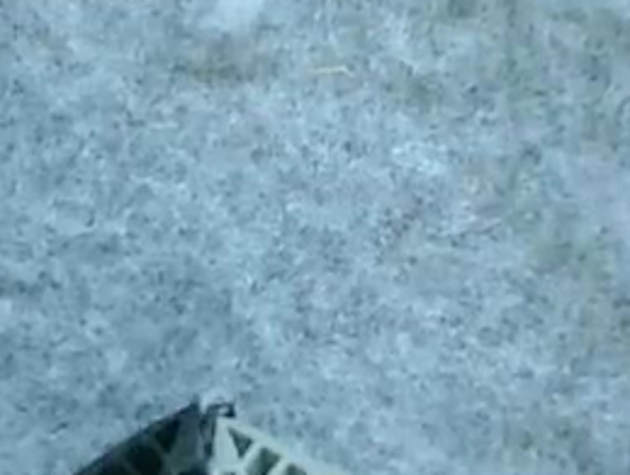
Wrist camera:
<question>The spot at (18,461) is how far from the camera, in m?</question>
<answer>0.135</answer>
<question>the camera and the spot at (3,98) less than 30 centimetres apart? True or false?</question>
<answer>true</answer>
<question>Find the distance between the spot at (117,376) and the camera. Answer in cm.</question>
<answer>13.5</answer>
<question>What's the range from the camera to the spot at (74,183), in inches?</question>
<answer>5.4</answer>
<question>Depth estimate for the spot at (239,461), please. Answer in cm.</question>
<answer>11.7</answer>
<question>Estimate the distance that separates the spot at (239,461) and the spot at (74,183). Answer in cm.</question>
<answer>4.3</answer>
